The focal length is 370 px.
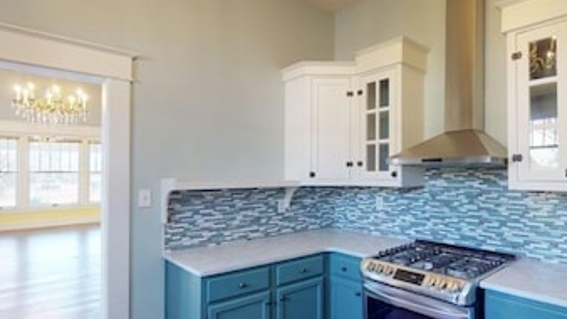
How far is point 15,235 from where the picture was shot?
29.6ft

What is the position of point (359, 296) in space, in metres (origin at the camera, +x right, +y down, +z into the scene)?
(0.57, 0.97, 2.52)

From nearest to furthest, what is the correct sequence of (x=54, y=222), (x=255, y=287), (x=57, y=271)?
(x=255, y=287), (x=57, y=271), (x=54, y=222)

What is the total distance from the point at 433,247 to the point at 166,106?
210 centimetres

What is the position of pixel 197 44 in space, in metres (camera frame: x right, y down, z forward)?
(-0.57, -0.84, 2.93)

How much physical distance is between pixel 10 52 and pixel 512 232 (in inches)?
120

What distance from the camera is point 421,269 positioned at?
1966 millimetres

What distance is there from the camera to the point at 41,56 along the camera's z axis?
7.87 feet

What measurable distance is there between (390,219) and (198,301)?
158cm

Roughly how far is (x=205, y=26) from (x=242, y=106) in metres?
0.64

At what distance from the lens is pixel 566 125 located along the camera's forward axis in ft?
5.50

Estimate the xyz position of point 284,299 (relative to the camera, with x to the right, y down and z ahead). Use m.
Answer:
(0.05, 0.96, 2.56)

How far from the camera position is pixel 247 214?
316 centimetres

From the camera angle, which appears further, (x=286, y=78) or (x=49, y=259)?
(x=49, y=259)

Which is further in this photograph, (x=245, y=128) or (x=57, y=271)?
(x=57, y=271)

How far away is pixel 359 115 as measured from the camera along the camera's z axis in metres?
2.93

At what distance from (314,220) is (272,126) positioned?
3.19 feet

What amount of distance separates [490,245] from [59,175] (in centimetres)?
1025

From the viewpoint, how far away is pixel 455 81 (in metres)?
2.37

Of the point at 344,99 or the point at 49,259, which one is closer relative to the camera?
the point at 344,99

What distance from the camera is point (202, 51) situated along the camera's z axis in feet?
9.68

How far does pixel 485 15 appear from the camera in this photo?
92.9 inches

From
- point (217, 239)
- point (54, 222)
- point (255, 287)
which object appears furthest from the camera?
point (54, 222)
